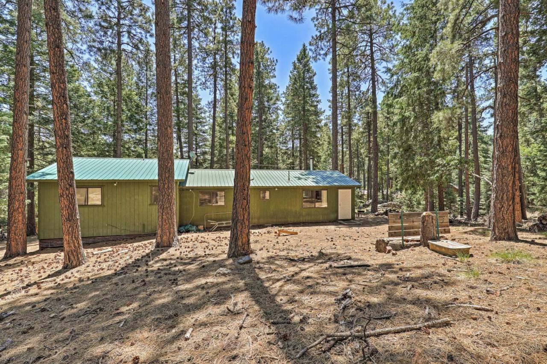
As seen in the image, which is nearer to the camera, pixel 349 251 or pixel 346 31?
pixel 349 251

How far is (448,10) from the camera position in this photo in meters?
8.83

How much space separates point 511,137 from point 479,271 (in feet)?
13.7

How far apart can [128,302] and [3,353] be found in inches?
47.4

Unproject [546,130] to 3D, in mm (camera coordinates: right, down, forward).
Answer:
(10562, -2007, 8578)

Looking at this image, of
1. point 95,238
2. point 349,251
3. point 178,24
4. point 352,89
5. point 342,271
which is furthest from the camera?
point 352,89

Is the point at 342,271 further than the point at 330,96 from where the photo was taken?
No

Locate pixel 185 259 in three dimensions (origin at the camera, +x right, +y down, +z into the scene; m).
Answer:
(-2.19, 1.93, 5.52)

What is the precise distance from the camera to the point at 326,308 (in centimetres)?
275

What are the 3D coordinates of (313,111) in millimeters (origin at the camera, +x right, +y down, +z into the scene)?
(3912, -6851, 21500)

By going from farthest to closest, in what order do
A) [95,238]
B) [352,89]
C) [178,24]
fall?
[352,89], [178,24], [95,238]

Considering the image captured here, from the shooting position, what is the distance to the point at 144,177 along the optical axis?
9.48 metres

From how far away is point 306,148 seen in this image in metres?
21.6

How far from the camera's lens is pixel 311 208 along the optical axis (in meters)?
12.6

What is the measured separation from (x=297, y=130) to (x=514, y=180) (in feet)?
62.0

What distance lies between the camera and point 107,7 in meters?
12.1

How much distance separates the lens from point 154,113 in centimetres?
2150

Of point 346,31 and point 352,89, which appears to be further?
point 352,89

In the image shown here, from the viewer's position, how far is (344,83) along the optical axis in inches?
657

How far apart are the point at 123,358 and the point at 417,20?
55.2 ft

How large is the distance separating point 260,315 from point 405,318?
164cm

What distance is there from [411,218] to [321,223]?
21.1ft

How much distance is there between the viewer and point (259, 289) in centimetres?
346
